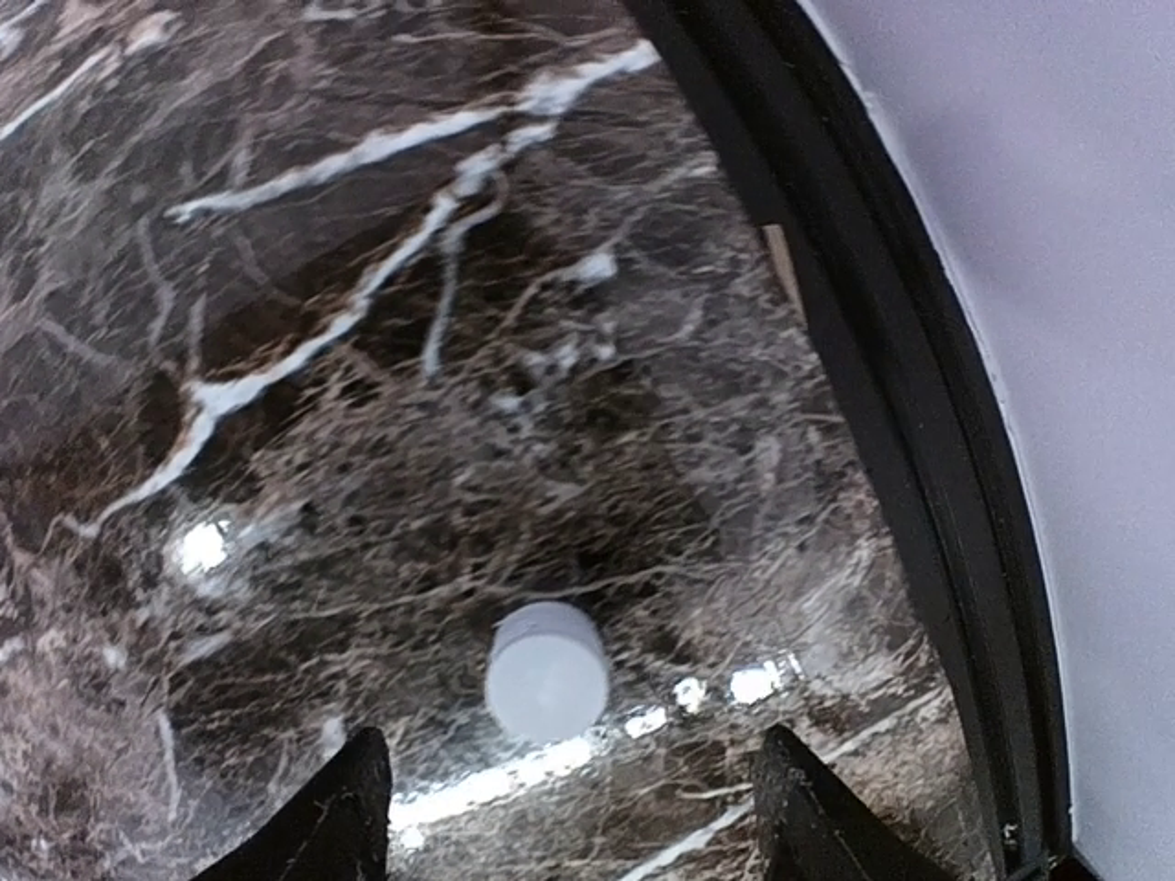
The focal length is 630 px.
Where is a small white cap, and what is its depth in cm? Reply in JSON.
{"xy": [546, 670], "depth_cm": 11.3}
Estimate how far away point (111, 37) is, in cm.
11.4
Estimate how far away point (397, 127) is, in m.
0.122
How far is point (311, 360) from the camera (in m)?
0.127
